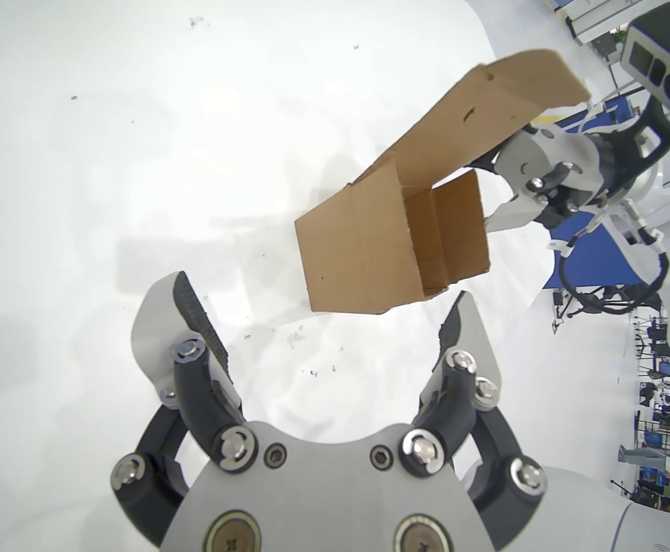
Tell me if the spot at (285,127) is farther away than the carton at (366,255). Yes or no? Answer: yes
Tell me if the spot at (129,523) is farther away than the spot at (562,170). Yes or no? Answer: no
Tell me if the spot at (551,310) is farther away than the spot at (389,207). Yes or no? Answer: yes
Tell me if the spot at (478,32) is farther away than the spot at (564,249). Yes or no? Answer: yes
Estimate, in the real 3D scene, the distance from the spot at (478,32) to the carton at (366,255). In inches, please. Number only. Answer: 24.9
